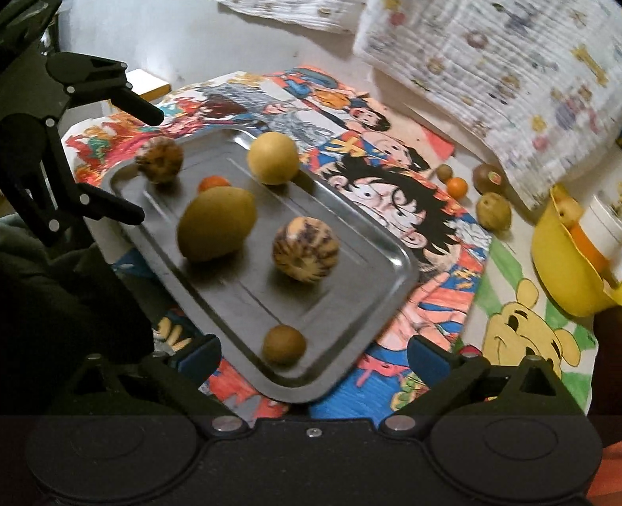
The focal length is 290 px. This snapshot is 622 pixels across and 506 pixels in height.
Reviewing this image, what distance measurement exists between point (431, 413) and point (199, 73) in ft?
3.535

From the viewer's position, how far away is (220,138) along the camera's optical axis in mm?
356

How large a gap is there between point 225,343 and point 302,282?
0.091 m

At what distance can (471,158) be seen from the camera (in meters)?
0.470

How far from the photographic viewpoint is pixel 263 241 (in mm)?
275

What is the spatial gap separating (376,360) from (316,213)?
168mm

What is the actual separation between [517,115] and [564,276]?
0.255 metres

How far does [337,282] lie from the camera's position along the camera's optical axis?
264mm

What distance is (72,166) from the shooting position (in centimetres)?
26.1

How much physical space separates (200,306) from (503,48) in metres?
0.536

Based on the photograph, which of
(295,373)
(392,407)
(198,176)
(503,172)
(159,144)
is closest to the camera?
(392,407)

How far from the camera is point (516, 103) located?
1.109 ft

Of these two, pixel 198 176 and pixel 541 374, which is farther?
pixel 198 176

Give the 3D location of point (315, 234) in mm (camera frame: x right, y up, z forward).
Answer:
(3, 14, 224)

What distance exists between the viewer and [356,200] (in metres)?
0.343

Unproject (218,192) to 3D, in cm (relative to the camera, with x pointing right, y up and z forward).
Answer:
(-7.3, 4.8, 22.4)

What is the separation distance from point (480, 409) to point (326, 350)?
6.86 inches

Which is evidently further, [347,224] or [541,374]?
[347,224]

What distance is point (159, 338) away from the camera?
19.5 centimetres

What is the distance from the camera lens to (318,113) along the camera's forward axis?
1.503ft

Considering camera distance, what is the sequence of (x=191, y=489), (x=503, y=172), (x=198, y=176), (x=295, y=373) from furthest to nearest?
(x=503, y=172) → (x=198, y=176) → (x=295, y=373) → (x=191, y=489)

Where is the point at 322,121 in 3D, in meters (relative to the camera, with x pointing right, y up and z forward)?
(0.017, 0.211, 0.442)

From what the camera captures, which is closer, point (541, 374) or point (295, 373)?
point (541, 374)
